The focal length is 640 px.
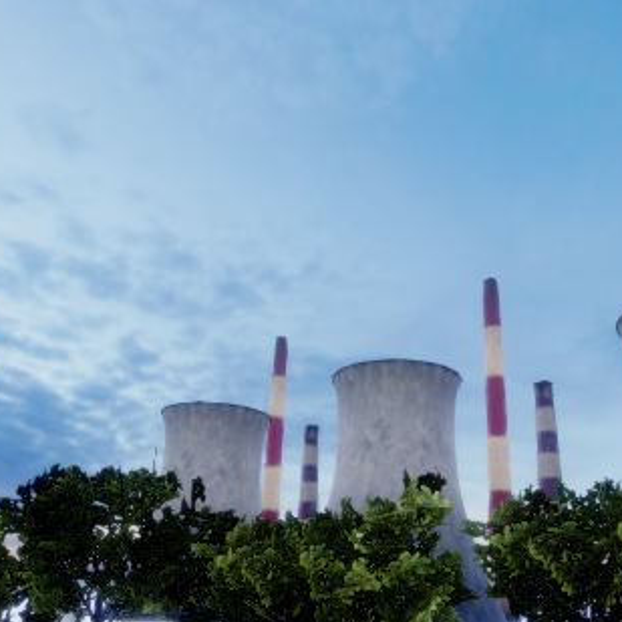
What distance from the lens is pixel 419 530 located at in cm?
1566

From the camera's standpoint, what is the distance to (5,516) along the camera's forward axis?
25.4 meters

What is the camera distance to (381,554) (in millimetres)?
14612

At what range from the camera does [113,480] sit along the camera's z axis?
95.8 feet

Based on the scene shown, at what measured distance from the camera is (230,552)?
17.9 m

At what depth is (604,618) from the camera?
39.9ft

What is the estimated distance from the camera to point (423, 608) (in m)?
14.1

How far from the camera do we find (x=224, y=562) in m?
17.9
